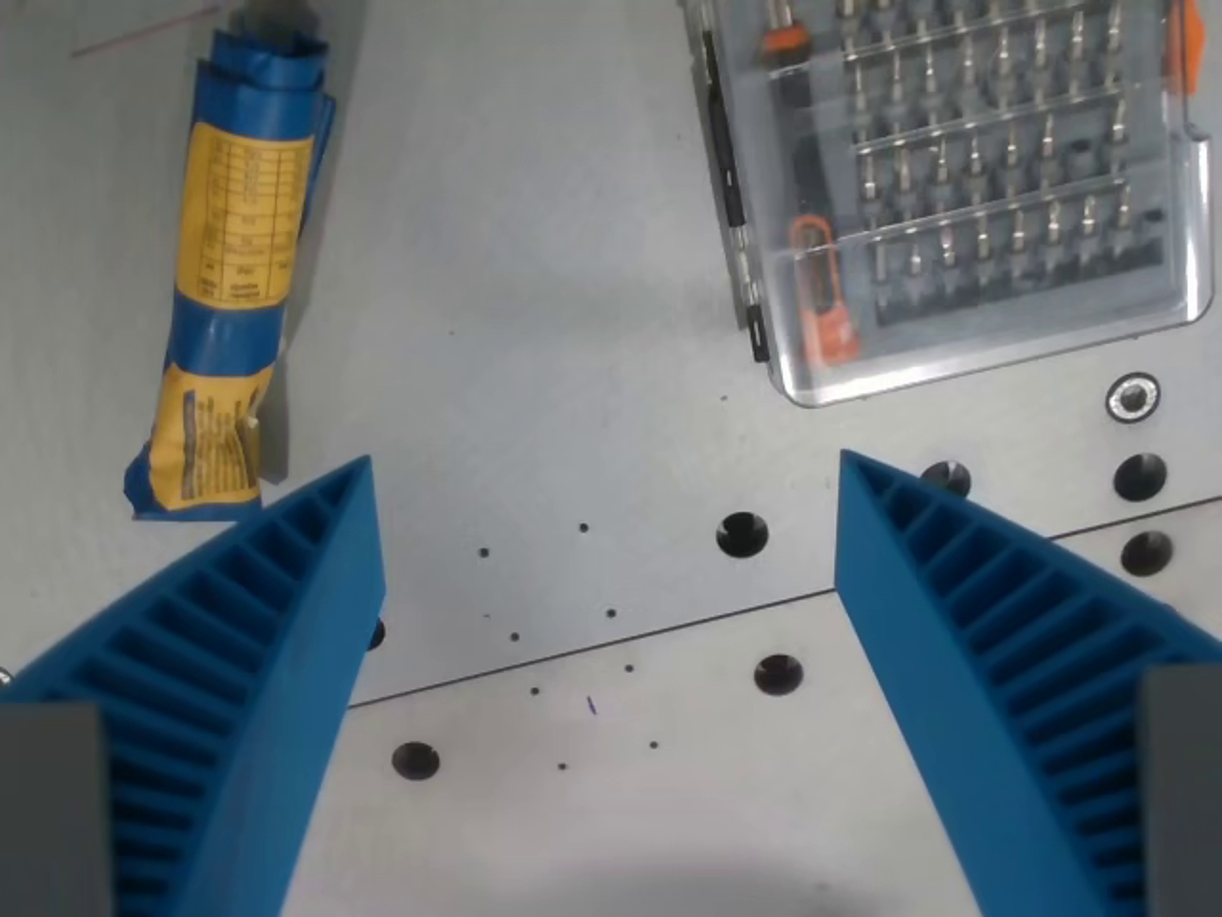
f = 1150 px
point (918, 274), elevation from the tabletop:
1.9 cm
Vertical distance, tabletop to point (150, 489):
3.0 cm
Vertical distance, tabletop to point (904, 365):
2.2 cm
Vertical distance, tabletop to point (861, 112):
1.7 cm
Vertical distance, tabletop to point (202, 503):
2.9 cm
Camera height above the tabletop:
35.5 cm
